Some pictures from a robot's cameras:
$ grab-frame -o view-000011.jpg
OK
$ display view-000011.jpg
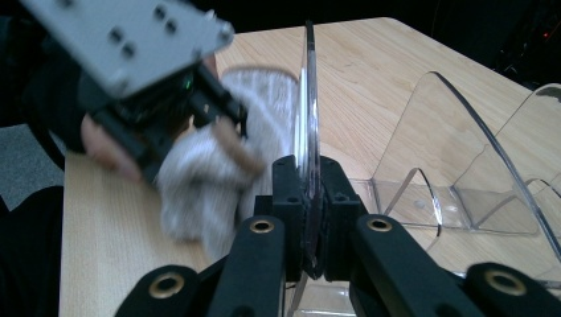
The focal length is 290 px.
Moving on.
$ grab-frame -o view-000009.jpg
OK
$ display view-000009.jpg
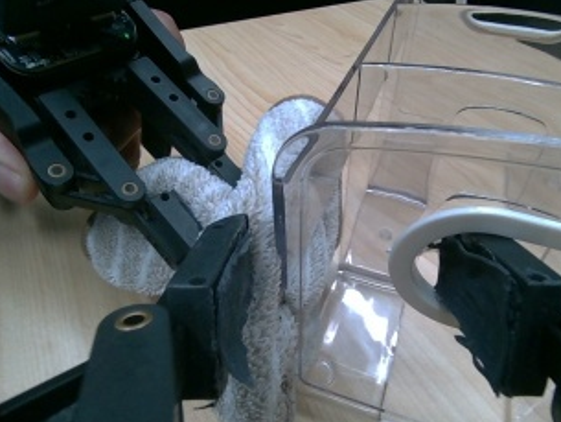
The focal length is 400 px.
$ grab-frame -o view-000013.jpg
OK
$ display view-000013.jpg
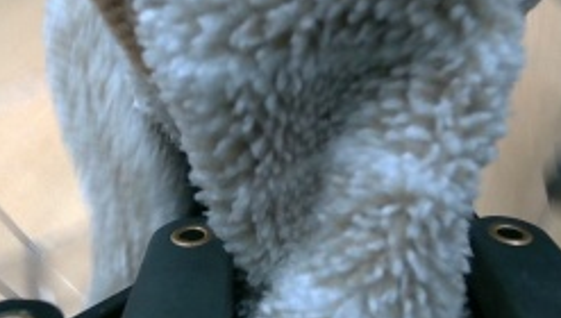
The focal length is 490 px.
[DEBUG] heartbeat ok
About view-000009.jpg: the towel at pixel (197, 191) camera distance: 15 centimeters
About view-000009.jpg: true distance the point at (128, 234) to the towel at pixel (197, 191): 4 centimeters
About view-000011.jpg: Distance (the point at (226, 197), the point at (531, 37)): 207 centimeters
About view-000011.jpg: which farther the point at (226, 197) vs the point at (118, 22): The point at (226, 197)
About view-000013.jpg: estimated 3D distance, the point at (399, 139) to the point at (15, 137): 31 centimeters
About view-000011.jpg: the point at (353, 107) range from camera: 36 centimeters
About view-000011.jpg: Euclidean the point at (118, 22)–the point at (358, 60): 40 centimeters
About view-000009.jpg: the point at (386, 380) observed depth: 19 centimeters
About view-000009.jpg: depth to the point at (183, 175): 15 centimeters
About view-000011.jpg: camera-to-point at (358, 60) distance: 46 centimeters
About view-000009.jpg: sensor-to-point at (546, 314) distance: 6 centimeters
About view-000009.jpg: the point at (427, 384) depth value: 19 centimeters
